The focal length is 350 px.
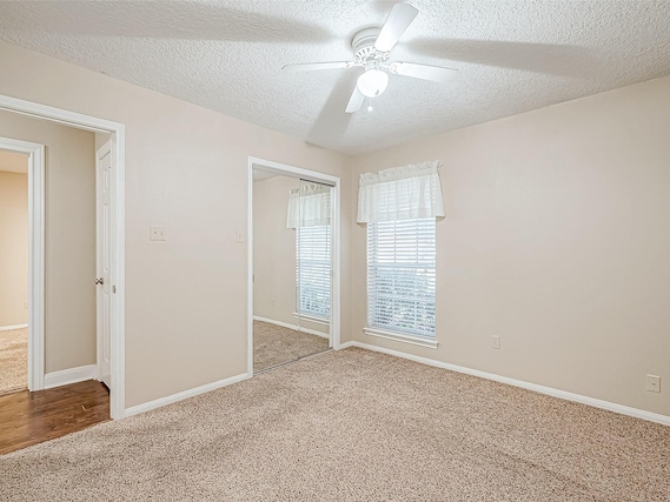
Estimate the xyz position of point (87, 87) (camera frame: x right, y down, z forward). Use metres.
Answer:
(-1.67, -1.11, 2.35)

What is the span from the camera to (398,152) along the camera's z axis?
3979mm

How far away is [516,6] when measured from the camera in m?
1.73

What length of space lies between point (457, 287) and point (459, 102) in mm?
1732

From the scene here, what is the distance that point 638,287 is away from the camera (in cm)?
255

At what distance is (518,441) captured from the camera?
221cm

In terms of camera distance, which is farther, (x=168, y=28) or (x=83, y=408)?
(x=83, y=408)

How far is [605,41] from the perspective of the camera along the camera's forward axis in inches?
79.1

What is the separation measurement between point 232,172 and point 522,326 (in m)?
2.96

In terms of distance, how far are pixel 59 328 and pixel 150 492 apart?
2279 millimetres

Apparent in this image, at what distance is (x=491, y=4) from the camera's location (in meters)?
1.71

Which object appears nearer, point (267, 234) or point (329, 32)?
point (329, 32)

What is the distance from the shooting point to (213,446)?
2144mm

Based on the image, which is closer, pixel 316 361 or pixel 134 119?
pixel 134 119

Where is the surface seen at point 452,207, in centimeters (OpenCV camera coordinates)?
(120, -44, 355)

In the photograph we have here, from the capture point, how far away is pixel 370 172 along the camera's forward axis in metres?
4.25

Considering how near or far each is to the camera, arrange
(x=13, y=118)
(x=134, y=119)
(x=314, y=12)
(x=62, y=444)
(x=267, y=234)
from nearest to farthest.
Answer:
(x=314, y=12) < (x=62, y=444) < (x=134, y=119) < (x=13, y=118) < (x=267, y=234)

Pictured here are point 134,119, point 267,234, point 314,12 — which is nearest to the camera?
point 314,12

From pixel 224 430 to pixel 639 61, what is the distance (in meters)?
3.60

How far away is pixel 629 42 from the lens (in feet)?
6.62

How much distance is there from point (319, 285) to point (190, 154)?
2.30m

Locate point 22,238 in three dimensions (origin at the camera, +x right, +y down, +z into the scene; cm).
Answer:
(-485, -20, 539)

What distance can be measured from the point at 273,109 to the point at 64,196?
218cm
